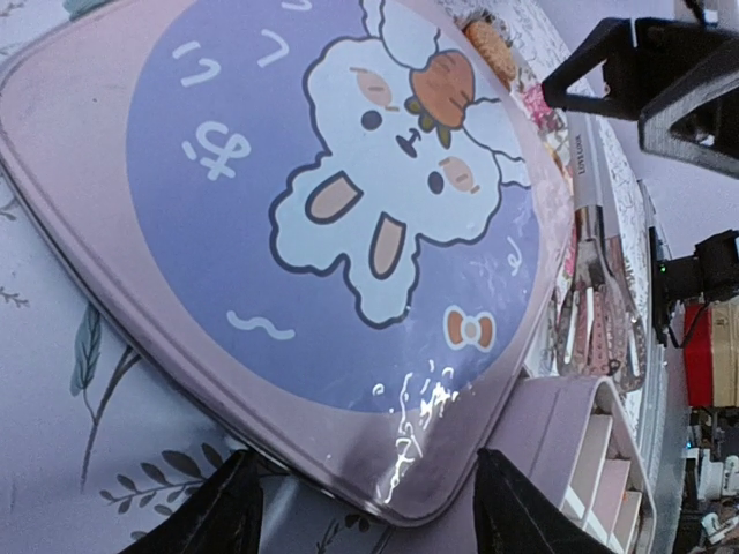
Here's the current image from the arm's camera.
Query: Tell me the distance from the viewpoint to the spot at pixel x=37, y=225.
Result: The spot at pixel x=37, y=225 sits about 71 millimetres away.
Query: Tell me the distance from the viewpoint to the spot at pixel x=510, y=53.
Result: The spot at pixel x=510, y=53 sits about 239 millimetres away.
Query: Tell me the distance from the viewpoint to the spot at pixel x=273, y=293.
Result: The spot at pixel x=273, y=293 sits about 96 millimetres away.
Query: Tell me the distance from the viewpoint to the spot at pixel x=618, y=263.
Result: The spot at pixel x=618, y=263 sits about 226 millimetres away.
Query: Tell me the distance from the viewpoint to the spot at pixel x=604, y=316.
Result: The spot at pixel x=604, y=316 sits about 219 millimetres away.
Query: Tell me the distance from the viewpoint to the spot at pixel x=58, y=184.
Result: The spot at pixel x=58, y=184 sits about 70 millimetres away.
